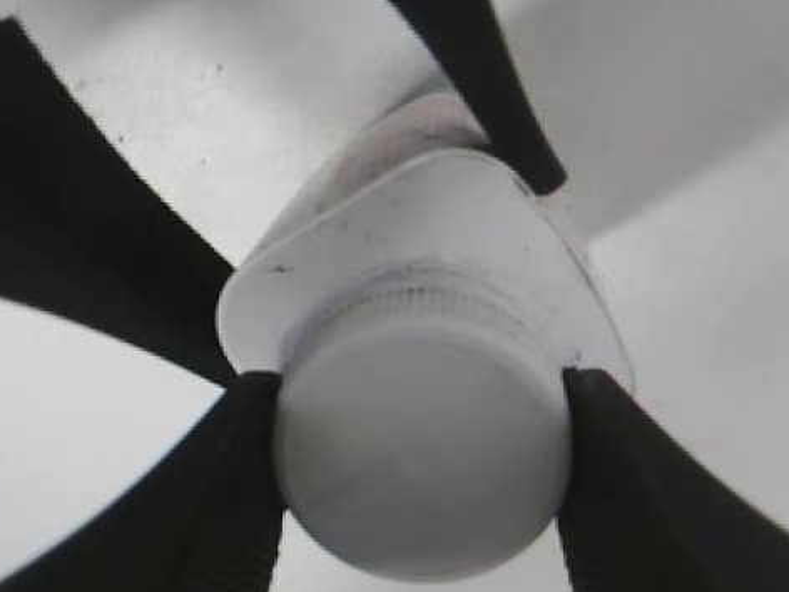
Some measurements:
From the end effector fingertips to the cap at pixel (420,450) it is 0.9 inches.
